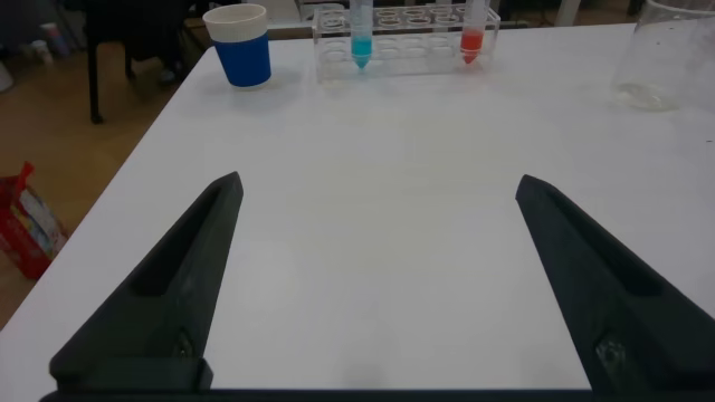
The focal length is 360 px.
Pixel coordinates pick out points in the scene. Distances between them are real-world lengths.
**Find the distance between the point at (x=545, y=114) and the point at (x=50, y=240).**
139.8 centimetres

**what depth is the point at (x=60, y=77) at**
232.4 centimetres

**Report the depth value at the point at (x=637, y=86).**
40.2 centimetres

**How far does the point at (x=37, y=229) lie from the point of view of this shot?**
107.3 centimetres

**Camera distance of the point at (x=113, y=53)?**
259.5 centimetres

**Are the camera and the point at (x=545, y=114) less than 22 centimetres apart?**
no

